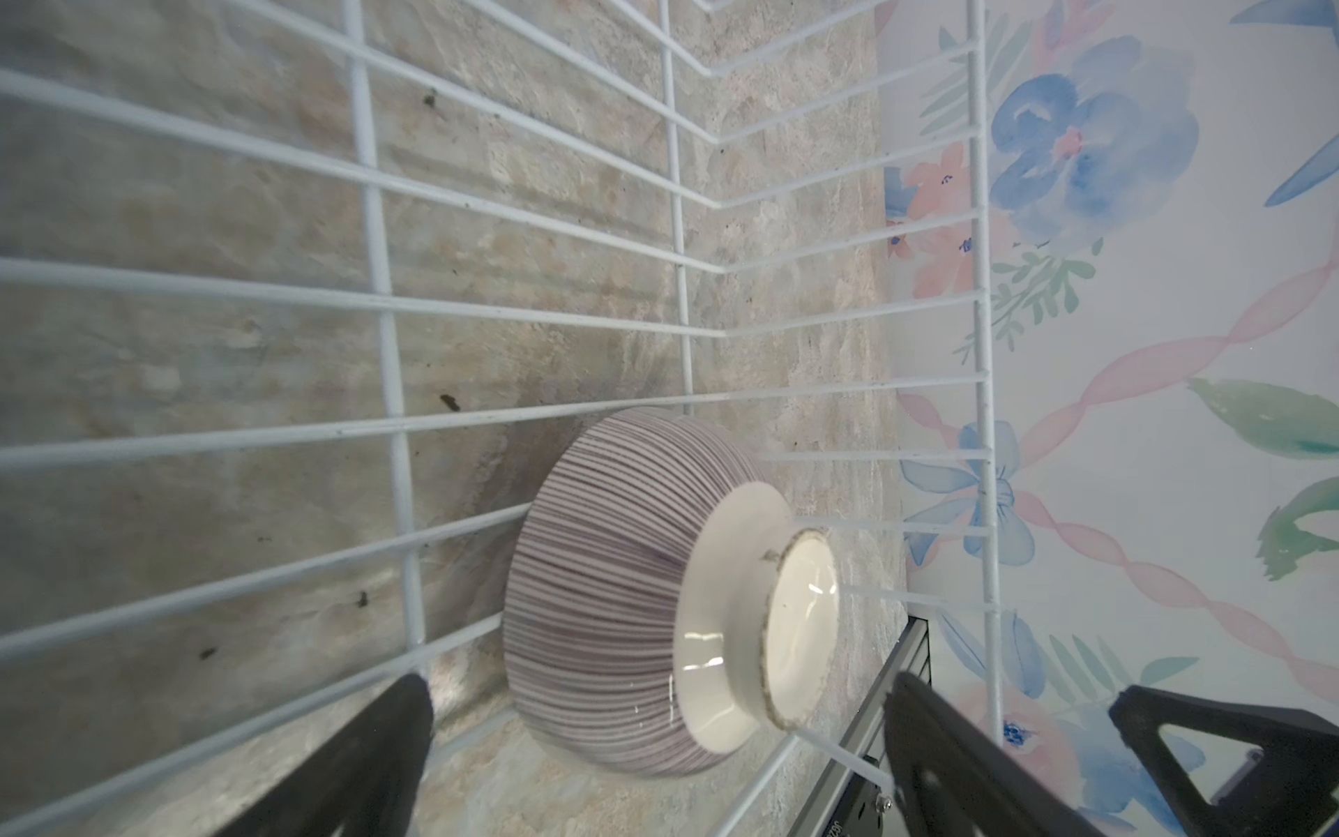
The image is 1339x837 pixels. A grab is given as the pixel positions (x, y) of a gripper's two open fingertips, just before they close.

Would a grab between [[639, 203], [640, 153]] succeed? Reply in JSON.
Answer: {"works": true}

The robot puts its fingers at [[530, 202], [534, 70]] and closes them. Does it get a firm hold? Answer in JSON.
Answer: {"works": true}

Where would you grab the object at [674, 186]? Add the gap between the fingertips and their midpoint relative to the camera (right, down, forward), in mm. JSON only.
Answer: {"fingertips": [[638, 120], [638, 236]], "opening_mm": 46, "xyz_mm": [-9, -99, 197]}

